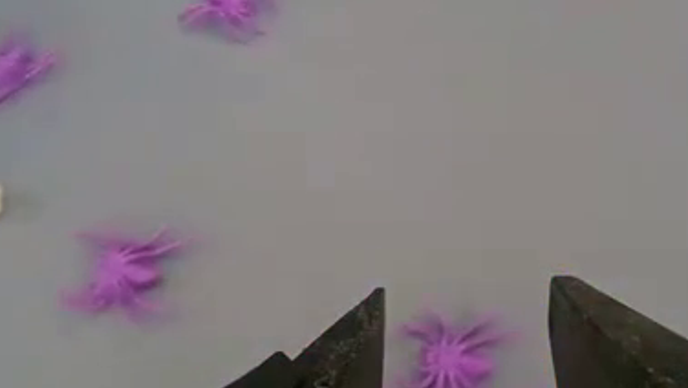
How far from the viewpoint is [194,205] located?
0.562ft

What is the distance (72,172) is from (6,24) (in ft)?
0.223

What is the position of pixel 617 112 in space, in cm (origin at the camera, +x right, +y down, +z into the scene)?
(8.5, -2.5, 17.7)

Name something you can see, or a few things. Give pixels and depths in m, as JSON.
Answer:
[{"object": "purple spider", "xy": [452, 363], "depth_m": 0.143}, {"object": "grey table", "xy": [540, 143], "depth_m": 0.174}]

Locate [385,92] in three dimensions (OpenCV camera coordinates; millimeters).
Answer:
(13, -32, 186)

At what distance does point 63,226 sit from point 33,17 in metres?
0.083

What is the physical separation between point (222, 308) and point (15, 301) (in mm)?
54

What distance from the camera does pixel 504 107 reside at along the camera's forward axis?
0.181 metres

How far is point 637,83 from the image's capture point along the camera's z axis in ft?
0.596

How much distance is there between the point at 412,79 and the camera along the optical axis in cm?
18.8

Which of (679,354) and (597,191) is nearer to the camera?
(679,354)

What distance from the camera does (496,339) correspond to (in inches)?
5.80

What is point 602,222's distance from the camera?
160 millimetres

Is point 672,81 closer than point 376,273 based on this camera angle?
No

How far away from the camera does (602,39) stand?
0.626ft

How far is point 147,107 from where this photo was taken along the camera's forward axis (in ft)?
0.619

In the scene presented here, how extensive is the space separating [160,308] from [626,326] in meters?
0.118

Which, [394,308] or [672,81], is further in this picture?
[672,81]
